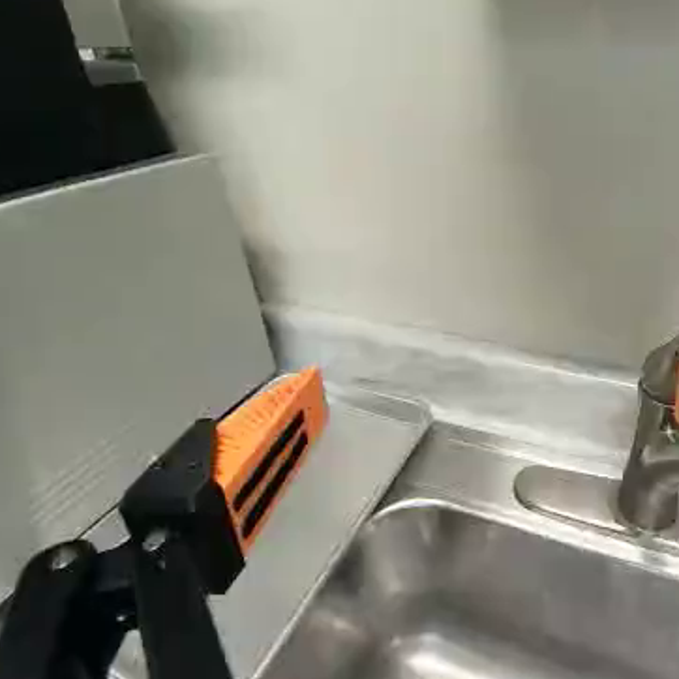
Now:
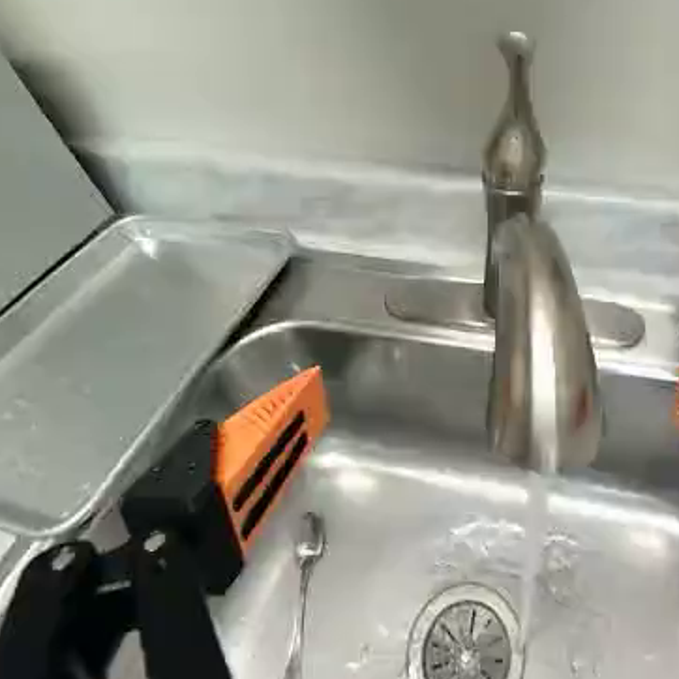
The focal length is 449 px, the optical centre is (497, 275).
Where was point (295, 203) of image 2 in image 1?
[434, 377]
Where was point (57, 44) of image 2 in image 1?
[274, 233]
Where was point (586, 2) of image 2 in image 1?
out of view
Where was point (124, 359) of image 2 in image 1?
[271, 519]
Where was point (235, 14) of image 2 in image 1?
[427, 228]
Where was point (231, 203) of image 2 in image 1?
[376, 370]
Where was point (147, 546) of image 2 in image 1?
on the gripper
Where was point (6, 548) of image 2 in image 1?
out of view
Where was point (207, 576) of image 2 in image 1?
on the gripper
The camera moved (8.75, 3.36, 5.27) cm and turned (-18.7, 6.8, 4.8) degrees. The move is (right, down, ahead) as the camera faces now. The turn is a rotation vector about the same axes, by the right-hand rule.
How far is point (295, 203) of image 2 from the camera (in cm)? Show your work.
Same point in image 1: (434, 377)
Lens distortion: small
Corrected for the turn = (434, 377) rotated by (18.7, -6.8, -4.8) degrees = (383, 236)
Disparity in x = 383 - 295 = 88 px
Pixels from centre = 383 - 497 = -114 px
Depth = (focal length · move right - pixels from centre · move ahead) / disparity = (449 · 8.75 - (-114) · 5.27) / 88 = (3928.75 - (-600.78)) / 88 = 4529.53 / 88 = 51.5 cm
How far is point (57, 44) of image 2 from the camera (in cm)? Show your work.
Same point in image 1: (274, 233)
Lens distortion: too large to triangulate
Estimated depth ≈ 44.5 cm
